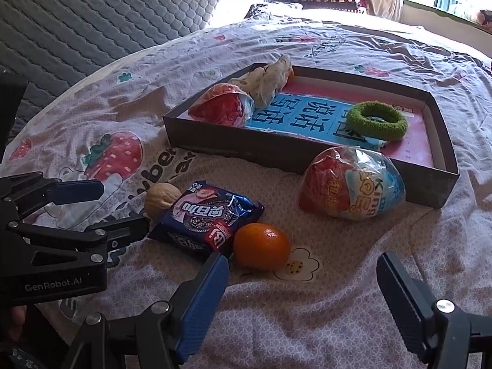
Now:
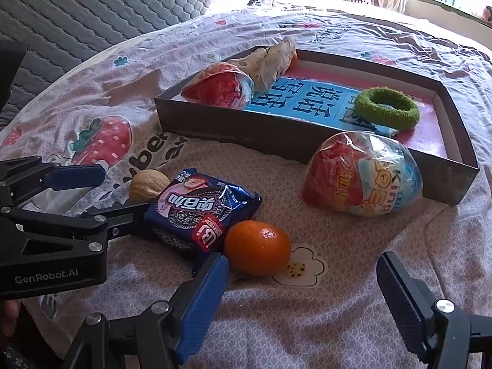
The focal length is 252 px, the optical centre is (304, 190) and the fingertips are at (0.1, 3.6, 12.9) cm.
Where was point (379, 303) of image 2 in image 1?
[367, 295]
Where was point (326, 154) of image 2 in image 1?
[318, 167]
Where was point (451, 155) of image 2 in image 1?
[436, 163]
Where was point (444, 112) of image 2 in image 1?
[432, 122]
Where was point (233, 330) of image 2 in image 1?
[241, 318]
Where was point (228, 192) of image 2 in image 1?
[235, 201]
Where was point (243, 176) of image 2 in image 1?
[246, 187]
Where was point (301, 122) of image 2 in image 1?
[298, 138]
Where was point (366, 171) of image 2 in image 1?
[352, 180]
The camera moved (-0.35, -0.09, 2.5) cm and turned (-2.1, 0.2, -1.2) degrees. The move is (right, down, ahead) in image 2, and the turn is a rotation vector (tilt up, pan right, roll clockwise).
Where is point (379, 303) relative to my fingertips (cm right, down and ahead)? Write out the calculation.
In image 1: (367, 295)
Lens distortion: too large to triangulate
Depth ~ 12.7 cm
Right of the camera ~ 4.2 cm
Down from the camera ~ 6.4 cm
From the fingertips = (right, down, depth) - fingertips = (4.2, 6.4, 12.7) - (0.1, 3.6, 12.9) = (4.1, 2.8, -0.2) cm
Between the fingers? no
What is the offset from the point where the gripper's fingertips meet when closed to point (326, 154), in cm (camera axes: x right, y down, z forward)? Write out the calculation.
In image 1: (318, 167)
Lens distortion: small
With the camera's turn undone = (318, 167) rotated by (2.1, -0.2, 1.2) degrees = (318, 158)
Shift in x = 318 - 326 = -8 px, too small to triangulate
Depth ~ 14.4 cm
Right of the camera = (x - centre x) * depth / focal length = (326 - 304) * 14.4 / 252 = 1.3 cm
Down from the camera = (y - centre y) * depth / focal length = (154 - 190) * 14.4 / 252 = -2.1 cm
From the fingertips = (right, down, depth) - fingertips = (1.3, -2.1, 14.4) - (0.1, 3.6, 12.9) = (1.2, -5.7, 1.5) cm
Between the fingers? no
